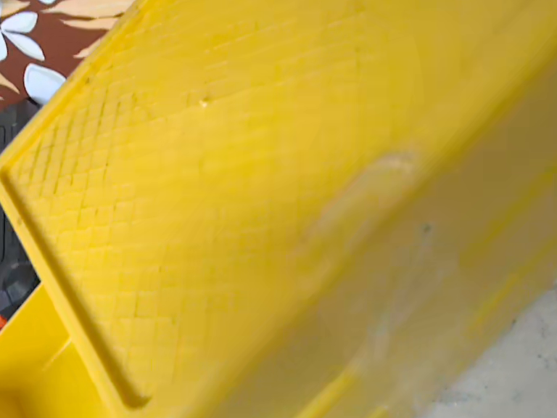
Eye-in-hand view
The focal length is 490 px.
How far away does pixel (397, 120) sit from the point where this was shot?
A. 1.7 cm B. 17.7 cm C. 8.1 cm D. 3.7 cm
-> B. 17.7 cm
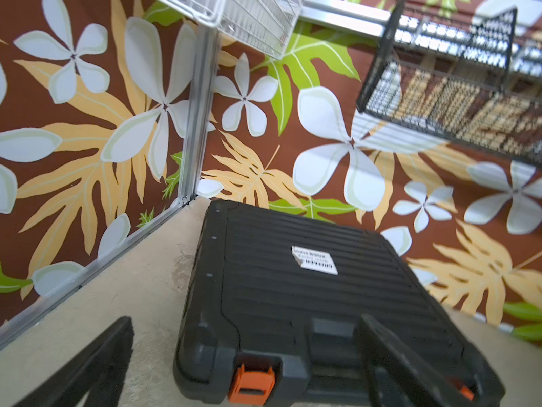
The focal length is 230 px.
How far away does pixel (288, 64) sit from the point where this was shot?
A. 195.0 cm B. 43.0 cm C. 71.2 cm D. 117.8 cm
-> B. 43.0 cm
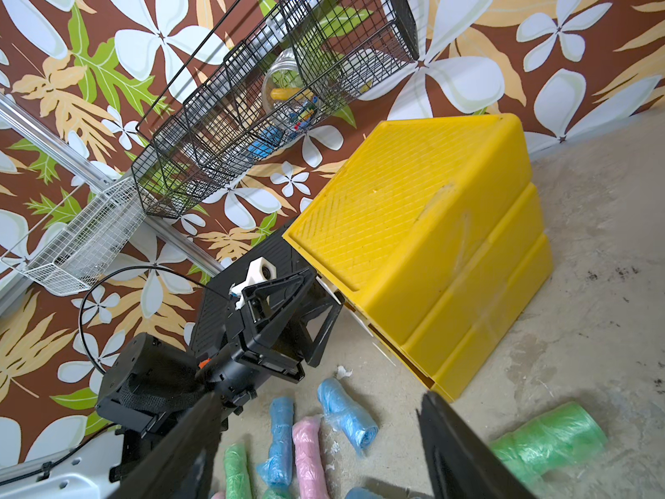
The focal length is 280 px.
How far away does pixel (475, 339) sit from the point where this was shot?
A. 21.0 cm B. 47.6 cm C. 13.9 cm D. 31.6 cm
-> D. 31.6 cm
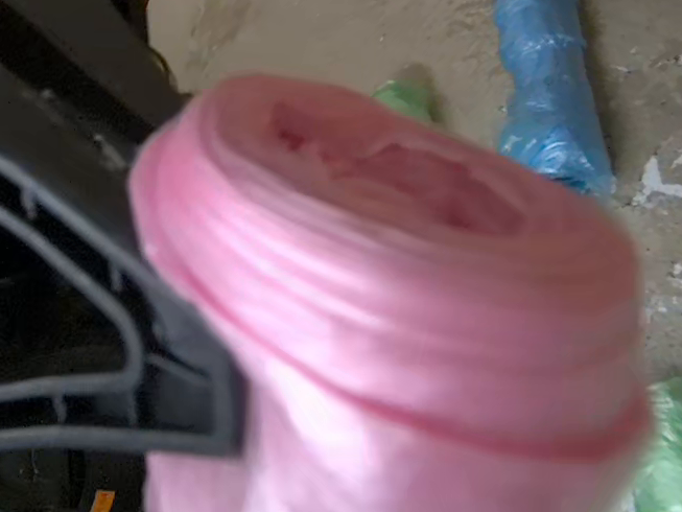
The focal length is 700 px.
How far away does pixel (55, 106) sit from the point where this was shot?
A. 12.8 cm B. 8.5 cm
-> B. 8.5 cm
